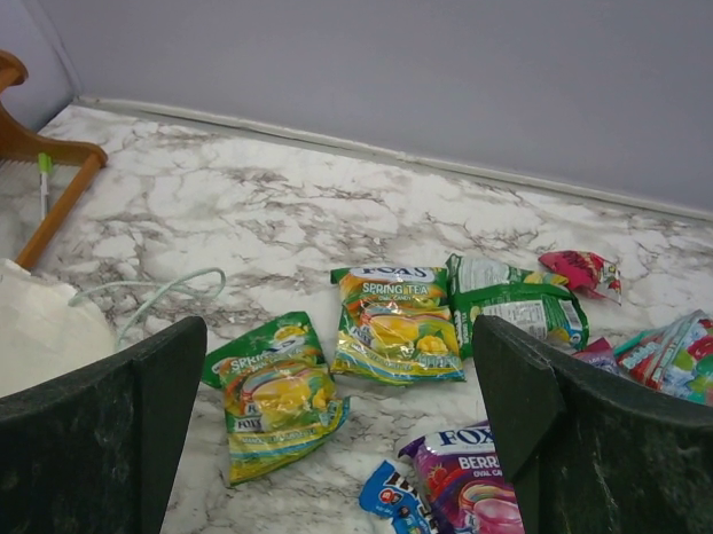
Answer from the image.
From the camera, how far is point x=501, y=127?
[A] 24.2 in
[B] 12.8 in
A
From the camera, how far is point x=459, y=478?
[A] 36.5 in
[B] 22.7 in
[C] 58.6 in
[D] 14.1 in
D
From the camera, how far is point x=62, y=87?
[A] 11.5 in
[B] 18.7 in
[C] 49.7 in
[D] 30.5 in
D
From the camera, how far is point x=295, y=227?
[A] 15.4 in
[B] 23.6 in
B
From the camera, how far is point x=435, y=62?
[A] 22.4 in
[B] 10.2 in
A
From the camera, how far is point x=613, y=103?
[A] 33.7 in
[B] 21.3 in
B
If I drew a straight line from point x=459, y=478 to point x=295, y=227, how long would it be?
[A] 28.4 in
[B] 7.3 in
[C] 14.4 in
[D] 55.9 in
C
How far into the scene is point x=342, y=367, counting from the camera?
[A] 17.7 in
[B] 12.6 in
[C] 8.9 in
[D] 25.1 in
A
